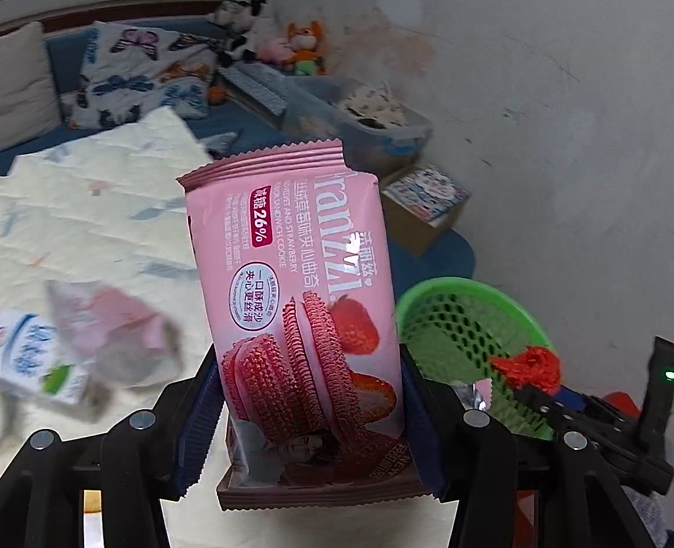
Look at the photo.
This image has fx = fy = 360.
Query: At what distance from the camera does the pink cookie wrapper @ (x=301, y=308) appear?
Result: 9.8 centimeters
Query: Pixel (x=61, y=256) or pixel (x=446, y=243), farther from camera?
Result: Pixel (x=446, y=243)
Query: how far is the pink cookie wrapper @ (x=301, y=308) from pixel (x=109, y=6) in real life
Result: 202.5 centimeters
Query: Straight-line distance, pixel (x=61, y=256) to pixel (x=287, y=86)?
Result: 94.9 centimeters
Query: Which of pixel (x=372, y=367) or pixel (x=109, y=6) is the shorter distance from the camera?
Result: Pixel (x=372, y=367)
